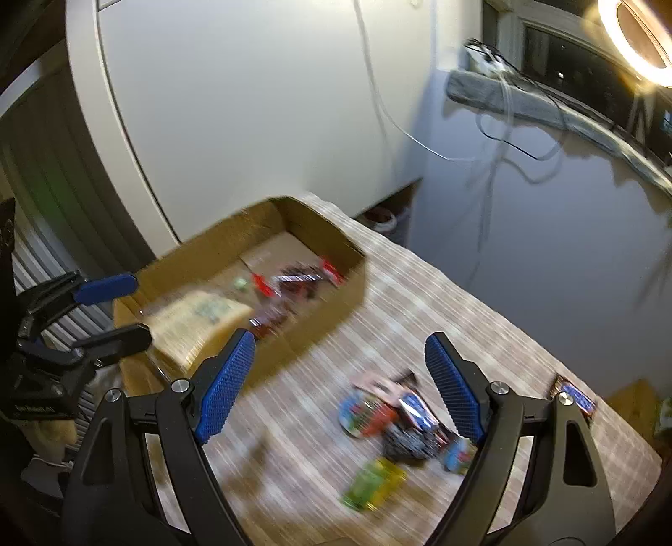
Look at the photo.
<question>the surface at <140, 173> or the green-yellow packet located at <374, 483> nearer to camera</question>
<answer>The green-yellow packet located at <374, 483>.</answer>
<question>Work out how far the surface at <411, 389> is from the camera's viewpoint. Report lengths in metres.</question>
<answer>0.20 meters.</answer>
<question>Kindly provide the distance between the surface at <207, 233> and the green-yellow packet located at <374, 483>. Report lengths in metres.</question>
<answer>0.32 meters.</answer>
